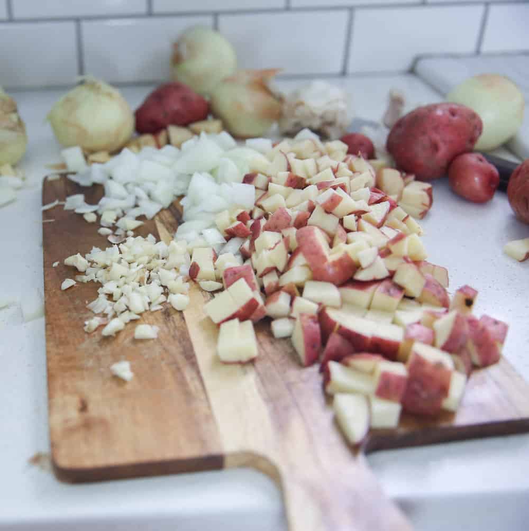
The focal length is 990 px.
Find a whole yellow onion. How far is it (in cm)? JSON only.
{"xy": [93, 118], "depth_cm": 92.3}
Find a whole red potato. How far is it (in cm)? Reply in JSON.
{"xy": [433, 138], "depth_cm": 89.3}
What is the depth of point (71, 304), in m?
0.745
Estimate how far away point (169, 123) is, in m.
0.970
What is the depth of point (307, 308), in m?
0.720
